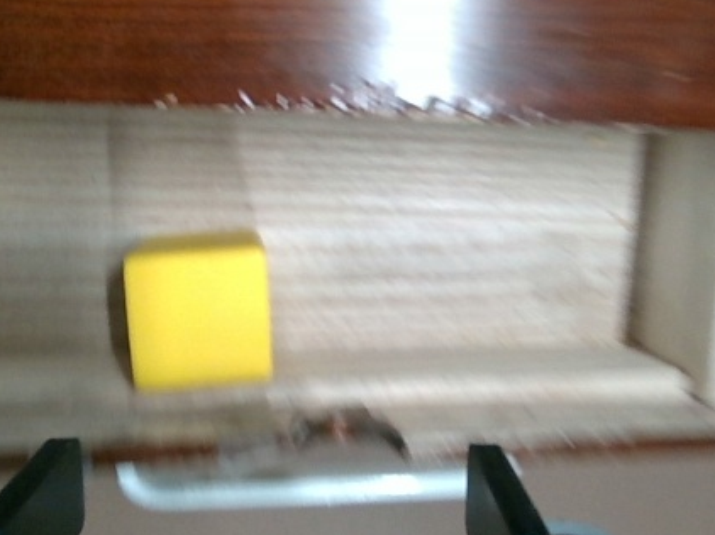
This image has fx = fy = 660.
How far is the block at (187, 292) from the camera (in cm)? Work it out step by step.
Physical span ≈ 5.8 cm
Opposite edges: (183, 236), (196, 389)
Apparent span = √((196 - 183)² + (389 - 236)²) = 154 px
Distance from the camera = focal length × physical span / apparent span = 660 × 5.8 / 154 = 24.9 cm
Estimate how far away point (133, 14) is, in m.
0.18
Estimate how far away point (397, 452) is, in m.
0.23
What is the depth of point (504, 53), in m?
0.20
